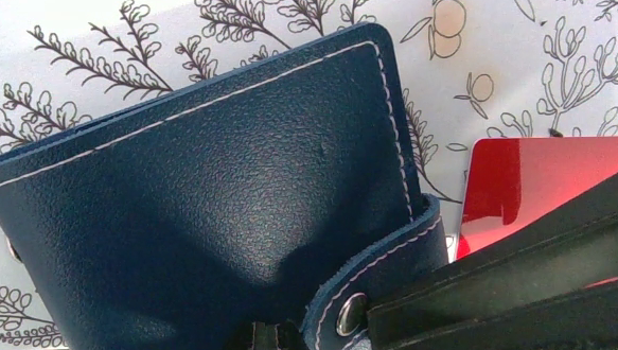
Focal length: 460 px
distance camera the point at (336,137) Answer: ~88 mm
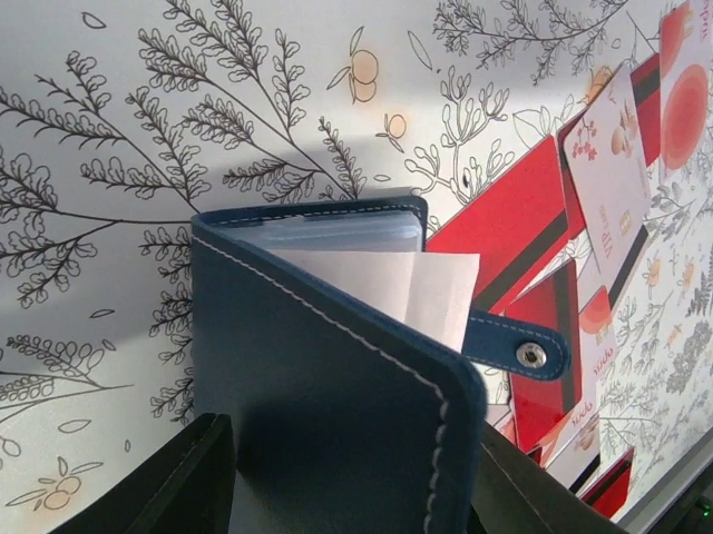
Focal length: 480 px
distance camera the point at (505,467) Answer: ~69 mm
